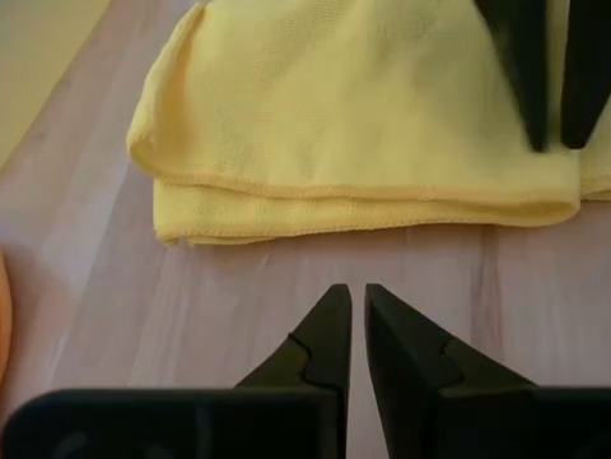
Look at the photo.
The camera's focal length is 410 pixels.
Which is the far one, pixel (x=190, y=37) or pixel (x=323, y=109)?
=> Pixel (x=190, y=37)
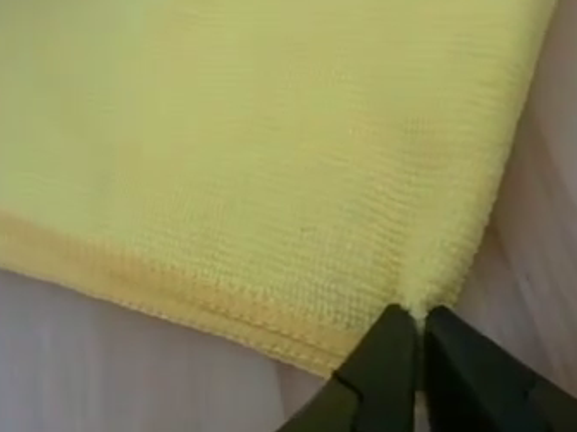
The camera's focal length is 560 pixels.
Which is the far one, pixel (x=426, y=181) or pixel (x=57, y=291)?
=> Pixel (x=57, y=291)
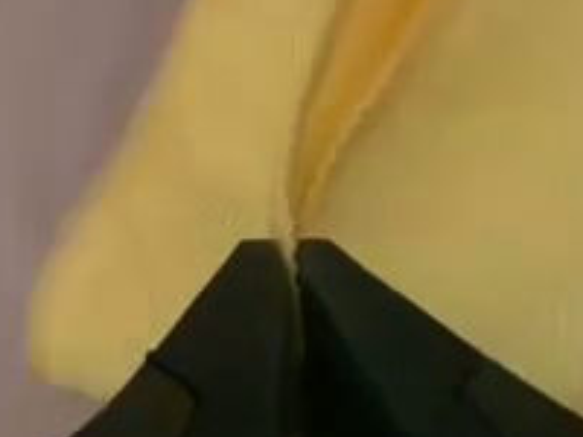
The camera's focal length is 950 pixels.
Which is the far one, pixel (x=173, y=374) or pixel (x=441, y=80)?
=> Pixel (x=441, y=80)
